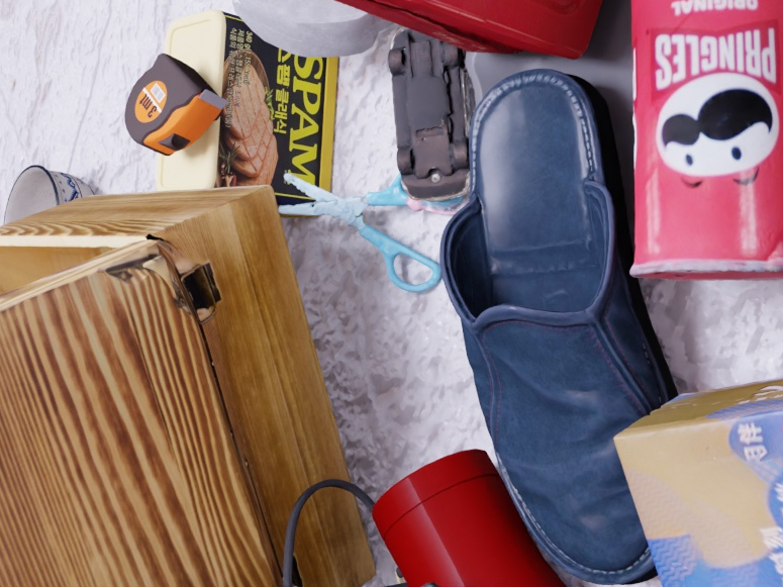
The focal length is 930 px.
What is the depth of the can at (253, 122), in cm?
66.4
